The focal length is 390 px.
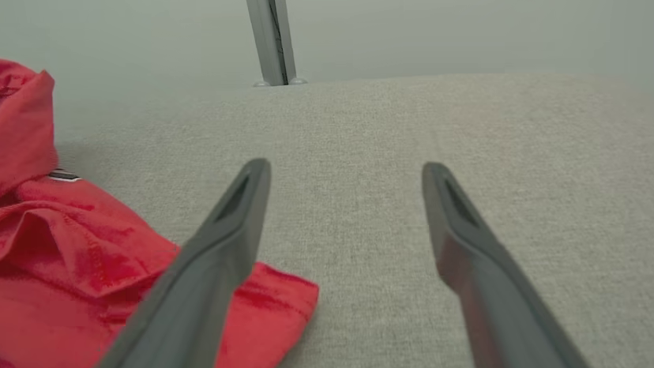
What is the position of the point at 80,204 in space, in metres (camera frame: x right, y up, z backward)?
(-0.143, -0.011, -0.232)

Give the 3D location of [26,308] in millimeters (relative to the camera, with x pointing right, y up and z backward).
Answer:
(-147, -61, -198)

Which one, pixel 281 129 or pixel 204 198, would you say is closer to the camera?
pixel 204 198

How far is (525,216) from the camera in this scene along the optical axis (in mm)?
226

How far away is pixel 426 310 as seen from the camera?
0.188m

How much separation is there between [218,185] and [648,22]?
0.752 metres

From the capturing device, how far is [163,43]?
2.228 ft

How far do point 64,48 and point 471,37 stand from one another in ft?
2.386

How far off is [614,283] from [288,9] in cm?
60.1

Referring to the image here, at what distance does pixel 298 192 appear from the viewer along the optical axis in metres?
0.259

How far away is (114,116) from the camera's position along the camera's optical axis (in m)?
0.385

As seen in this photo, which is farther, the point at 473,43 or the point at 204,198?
the point at 473,43

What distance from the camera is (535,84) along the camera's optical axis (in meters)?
0.368

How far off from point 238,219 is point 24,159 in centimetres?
23.5

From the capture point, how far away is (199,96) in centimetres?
41.1

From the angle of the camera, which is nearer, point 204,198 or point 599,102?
point 204,198

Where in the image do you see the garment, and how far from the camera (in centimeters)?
[5,250], 20.7 centimeters

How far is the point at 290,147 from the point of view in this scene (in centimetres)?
30.2
